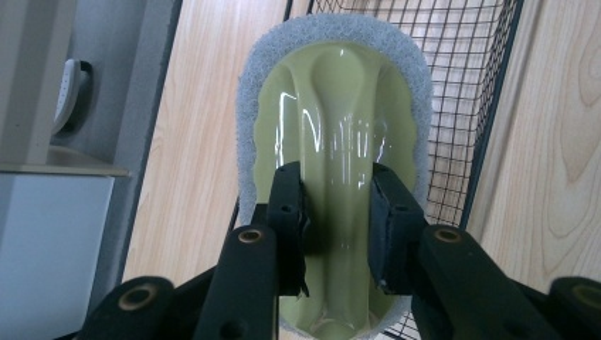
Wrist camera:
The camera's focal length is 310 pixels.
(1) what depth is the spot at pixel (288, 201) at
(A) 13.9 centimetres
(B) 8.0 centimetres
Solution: (B) 8.0 centimetres
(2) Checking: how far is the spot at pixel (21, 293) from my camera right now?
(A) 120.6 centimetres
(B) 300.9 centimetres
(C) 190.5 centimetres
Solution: (A) 120.6 centimetres
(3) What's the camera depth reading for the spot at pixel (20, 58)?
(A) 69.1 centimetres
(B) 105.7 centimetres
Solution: (B) 105.7 centimetres
